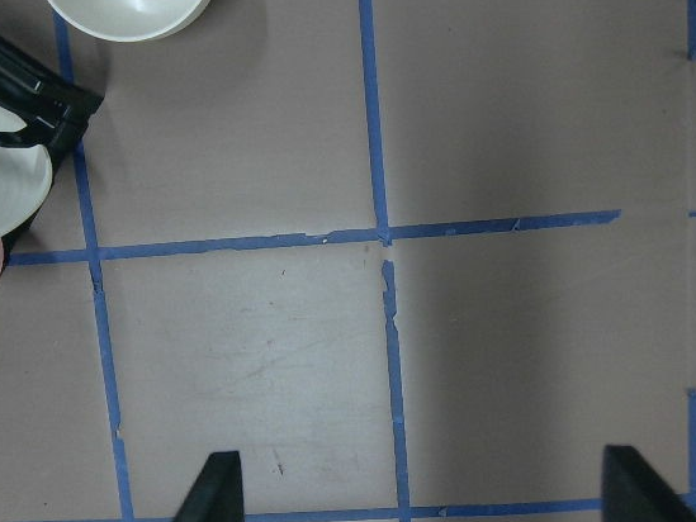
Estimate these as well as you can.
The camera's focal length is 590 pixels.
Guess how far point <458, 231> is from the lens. Depth: 0.464 m.
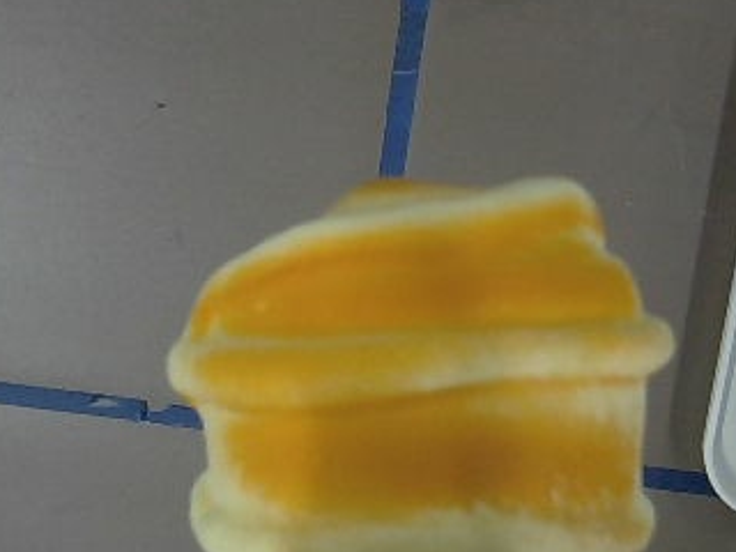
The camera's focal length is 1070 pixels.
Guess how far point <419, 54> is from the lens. Depth: 0.415 m.
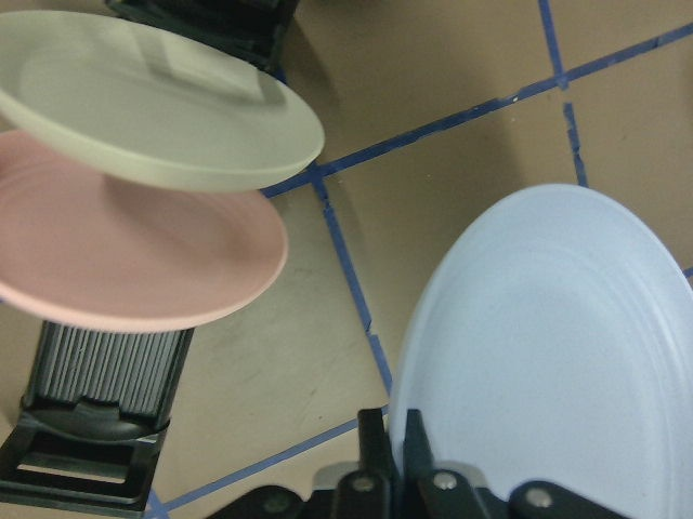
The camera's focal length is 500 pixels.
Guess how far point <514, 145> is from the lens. Depth: 0.461 m.
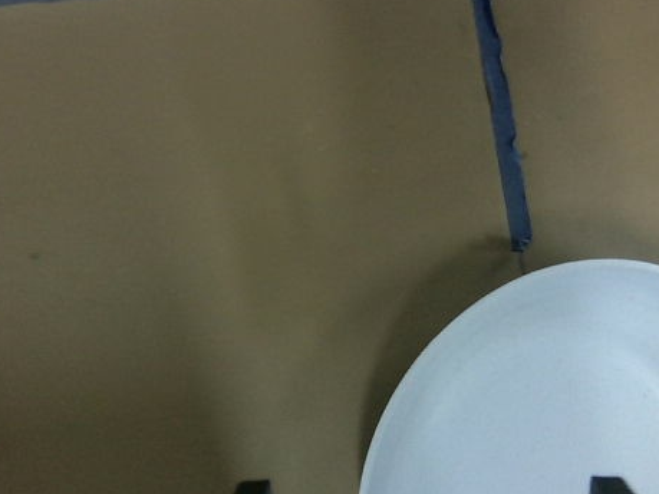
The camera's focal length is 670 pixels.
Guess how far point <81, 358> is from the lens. Depth: 0.247 m.
